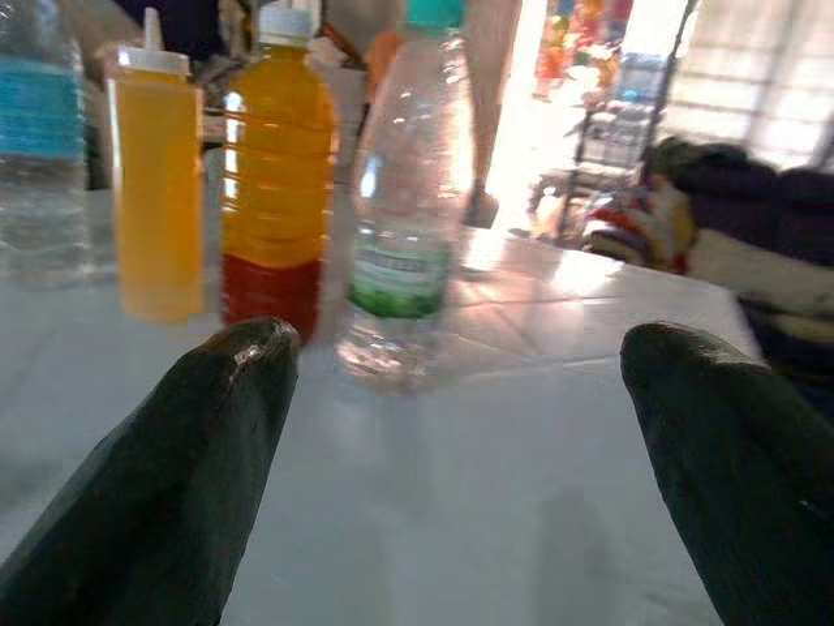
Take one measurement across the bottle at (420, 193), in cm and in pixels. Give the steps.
Actual span ~ 6.0 cm
Edge pixels: (355, 185), (466, 200)
Span in pixels = sqrt((466 - 355)**2 + (200 - 185)**2) = 112 px
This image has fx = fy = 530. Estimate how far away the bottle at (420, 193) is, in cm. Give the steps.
Distance = focal length * actual span / span in pixels = 530 * 6.0 / 112 = 28.4 cm
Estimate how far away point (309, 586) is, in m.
0.182
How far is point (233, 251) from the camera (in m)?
0.320
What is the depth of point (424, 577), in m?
0.193
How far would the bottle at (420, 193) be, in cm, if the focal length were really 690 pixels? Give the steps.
Distance = focal length * actual span / span in pixels = 690 * 6.0 / 112 = 37.0 cm
